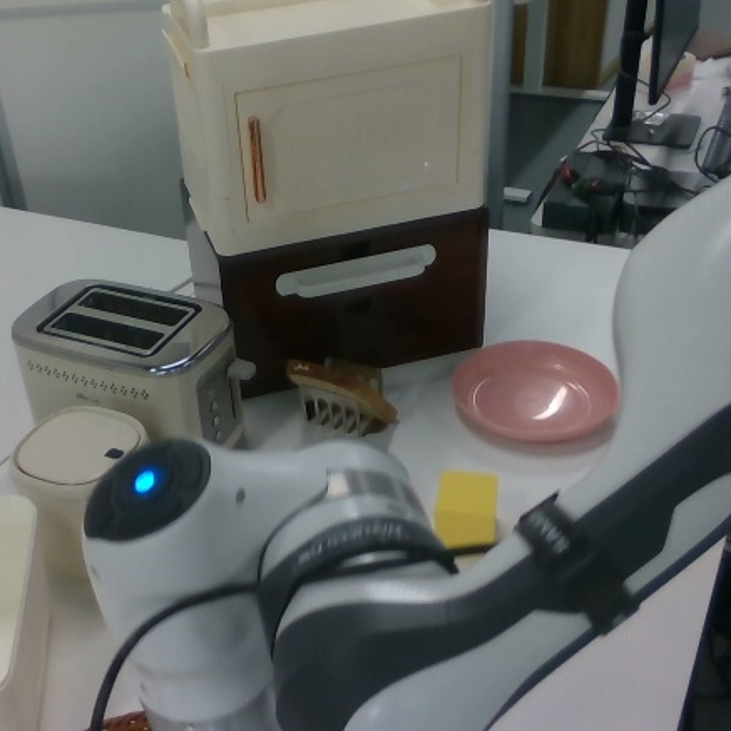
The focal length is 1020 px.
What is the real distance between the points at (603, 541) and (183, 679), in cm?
22.2
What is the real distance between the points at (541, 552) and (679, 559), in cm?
6.6
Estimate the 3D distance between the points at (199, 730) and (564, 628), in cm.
20.6
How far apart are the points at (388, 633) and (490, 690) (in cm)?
5.2
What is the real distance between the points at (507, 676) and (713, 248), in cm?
21.2
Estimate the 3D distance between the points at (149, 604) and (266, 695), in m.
0.102
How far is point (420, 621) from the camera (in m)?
0.432
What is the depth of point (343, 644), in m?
0.432
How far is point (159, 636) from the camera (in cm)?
49.5
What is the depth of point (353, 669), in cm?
42.6
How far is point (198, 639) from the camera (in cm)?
49.8
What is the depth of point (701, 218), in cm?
47.7
